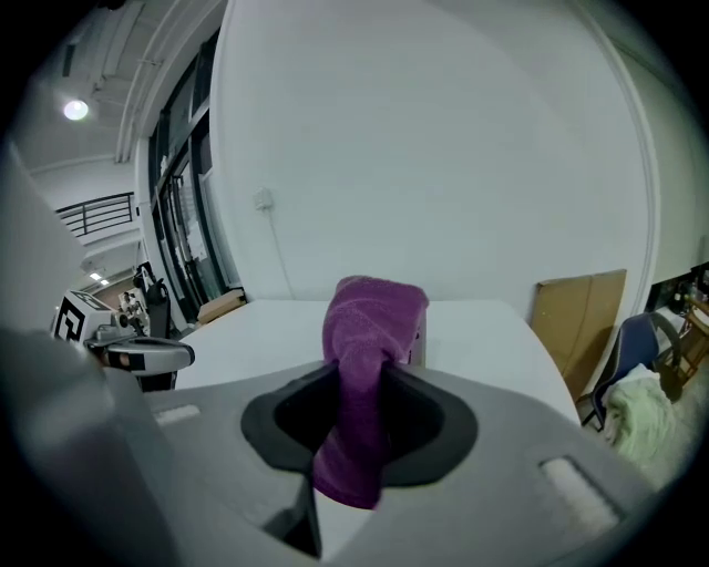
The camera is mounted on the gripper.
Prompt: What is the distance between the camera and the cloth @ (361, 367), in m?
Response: 0.091 m or so.

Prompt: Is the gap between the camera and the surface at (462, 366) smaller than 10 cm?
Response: no

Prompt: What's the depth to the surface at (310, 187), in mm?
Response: Around 621 mm.

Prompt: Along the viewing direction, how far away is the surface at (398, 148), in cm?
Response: 47.6 cm, roughly.

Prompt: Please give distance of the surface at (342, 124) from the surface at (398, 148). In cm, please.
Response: About 23.8 cm, straight-line.

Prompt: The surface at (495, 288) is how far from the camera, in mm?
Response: It's about 514 mm away.

